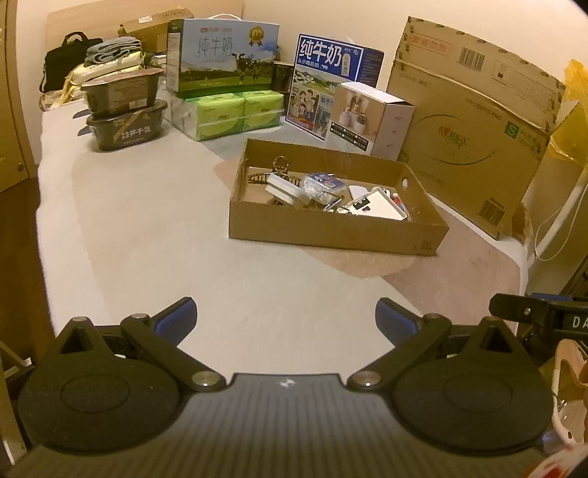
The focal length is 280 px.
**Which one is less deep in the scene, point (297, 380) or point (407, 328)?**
Point (297, 380).

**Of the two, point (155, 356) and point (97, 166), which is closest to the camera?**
Point (155, 356).

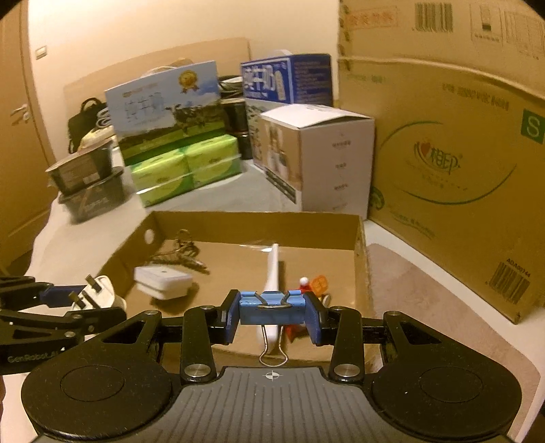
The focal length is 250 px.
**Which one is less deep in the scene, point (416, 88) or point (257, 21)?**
Point (416, 88).

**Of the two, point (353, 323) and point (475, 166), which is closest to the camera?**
Point (353, 323).

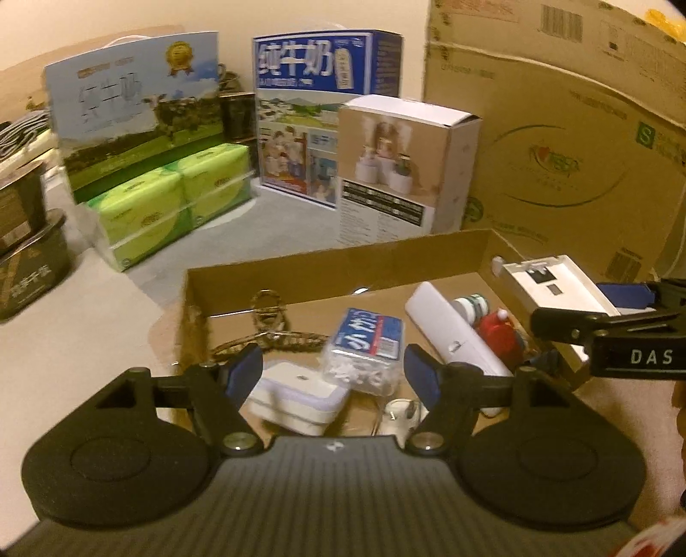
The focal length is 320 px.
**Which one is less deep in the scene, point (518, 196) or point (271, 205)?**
Point (518, 196).

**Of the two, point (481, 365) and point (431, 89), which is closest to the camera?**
Point (481, 365).

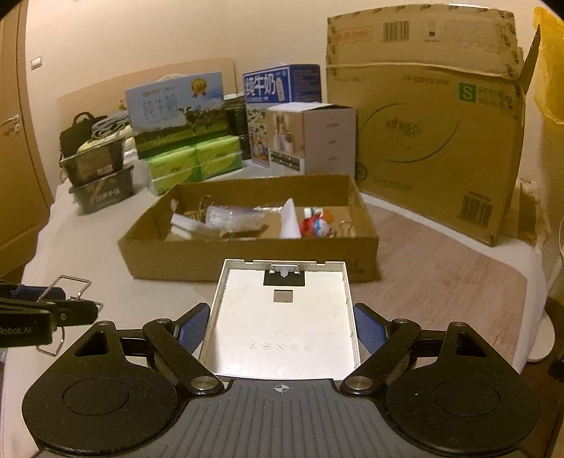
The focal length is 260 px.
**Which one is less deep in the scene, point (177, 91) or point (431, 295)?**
Point (431, 295).

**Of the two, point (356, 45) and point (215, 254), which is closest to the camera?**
Point (215, 254).

